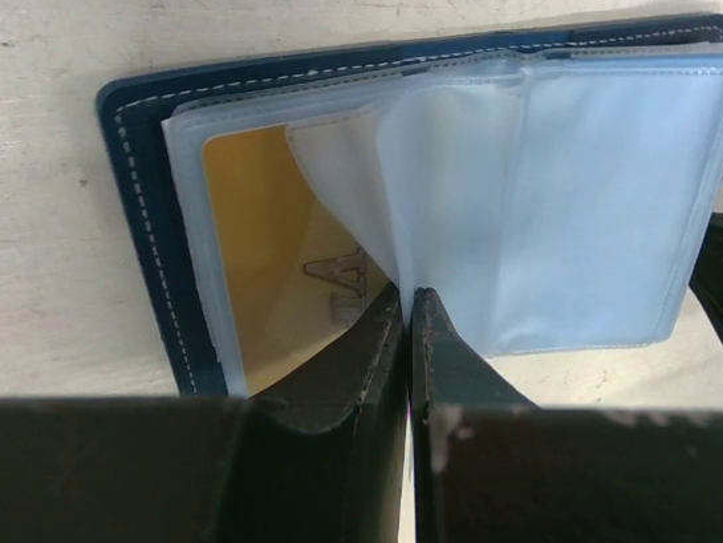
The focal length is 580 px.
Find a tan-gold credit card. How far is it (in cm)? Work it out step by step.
Position in the image: (304, 278)
Endpoints: (222, 267), (354, 240)
Size in the image = √((354 − 222)² + (267 − 240)²) = 135 px
Real size ≈ 3.0 cm
Distance = focal length × real size ÷ size in the image = 580 × 3.0 ÷ 135 = 12.9 cm
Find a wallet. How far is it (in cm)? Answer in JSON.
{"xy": [487, 167], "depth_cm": 13.7}
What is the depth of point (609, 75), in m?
0.14
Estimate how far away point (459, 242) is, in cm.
14.5
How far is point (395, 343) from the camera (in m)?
0.11
